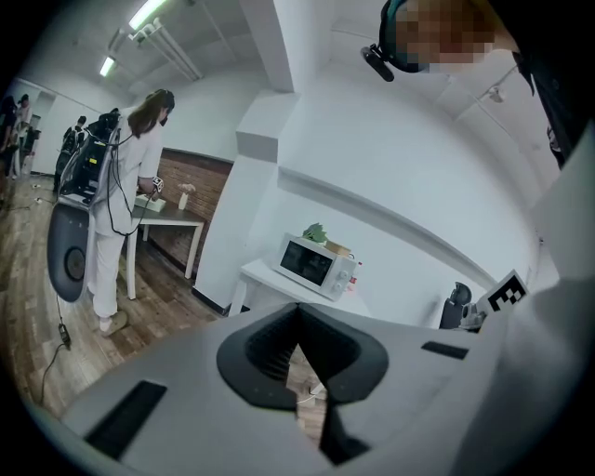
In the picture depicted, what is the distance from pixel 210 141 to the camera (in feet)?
4.031

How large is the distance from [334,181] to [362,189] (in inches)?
9.00

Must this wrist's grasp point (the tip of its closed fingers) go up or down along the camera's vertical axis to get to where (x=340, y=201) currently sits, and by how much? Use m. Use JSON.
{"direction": "up", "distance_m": 0.361}

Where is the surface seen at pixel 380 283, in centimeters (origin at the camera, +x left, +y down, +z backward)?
(-77.8, 43.6, -114.6)

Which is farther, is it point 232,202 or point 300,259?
point 232,202

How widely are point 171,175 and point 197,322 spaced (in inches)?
74.53

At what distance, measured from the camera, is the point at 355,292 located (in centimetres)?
102.5

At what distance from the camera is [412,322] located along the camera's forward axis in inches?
43.32

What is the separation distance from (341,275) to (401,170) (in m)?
1.036

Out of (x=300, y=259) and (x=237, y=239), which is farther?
(x=237, y=239)

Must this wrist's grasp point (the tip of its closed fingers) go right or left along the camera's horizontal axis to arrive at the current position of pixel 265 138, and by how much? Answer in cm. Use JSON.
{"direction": "left", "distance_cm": 24.5}

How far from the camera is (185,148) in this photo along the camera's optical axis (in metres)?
1.278

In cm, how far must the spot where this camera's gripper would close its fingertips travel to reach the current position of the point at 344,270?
64.0

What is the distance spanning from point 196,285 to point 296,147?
163.0 centimetres

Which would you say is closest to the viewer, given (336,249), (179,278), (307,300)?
(307,300)

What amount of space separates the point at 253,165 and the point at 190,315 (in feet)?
4.730

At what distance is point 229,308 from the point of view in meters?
1.213

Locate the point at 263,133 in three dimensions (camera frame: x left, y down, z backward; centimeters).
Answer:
(25.2, -78.9, -91.7)

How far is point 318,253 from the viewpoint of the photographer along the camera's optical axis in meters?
0.745

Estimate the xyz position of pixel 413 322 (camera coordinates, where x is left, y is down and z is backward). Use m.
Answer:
(-1.251, 0.925, -1.099)

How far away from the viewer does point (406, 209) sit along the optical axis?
0.964 metres

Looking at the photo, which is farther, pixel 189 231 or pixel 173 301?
pixel 189 231

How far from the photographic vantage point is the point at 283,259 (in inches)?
31.85

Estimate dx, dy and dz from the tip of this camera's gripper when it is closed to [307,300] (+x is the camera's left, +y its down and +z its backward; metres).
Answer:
(-0.045, 0.265, -0.540)

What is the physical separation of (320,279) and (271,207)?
806mm

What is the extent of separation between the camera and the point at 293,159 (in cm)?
107.8

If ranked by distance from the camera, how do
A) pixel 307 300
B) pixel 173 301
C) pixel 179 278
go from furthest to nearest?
pixel 179 278 → pixel 173 301 → pixel 307 300
